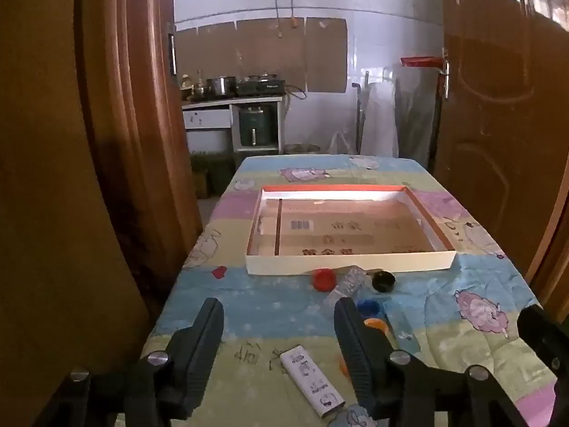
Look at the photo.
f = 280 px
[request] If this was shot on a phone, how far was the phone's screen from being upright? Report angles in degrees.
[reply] about 29 deg
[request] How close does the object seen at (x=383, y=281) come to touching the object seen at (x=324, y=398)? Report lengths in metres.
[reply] about 0.13 m
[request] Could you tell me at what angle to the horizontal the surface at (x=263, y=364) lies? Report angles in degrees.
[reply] about 0 deg
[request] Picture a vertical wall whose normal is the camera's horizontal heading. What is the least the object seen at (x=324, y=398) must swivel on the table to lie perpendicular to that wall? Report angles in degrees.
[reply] about 30 deg
